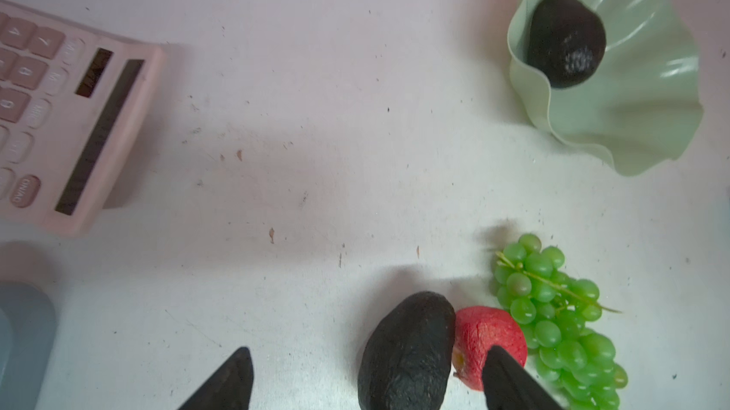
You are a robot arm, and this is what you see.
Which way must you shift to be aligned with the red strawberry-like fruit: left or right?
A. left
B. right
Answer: B.
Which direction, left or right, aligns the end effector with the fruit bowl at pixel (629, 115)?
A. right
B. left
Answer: A.
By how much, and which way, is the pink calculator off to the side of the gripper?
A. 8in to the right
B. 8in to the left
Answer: B.
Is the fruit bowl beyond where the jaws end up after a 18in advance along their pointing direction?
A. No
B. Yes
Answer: A.
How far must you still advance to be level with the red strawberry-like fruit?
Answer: 4in.
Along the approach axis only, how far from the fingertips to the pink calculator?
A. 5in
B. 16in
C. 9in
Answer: A.
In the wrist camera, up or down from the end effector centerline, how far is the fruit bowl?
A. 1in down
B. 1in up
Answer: B.
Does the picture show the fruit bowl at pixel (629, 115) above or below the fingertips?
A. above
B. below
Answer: A.
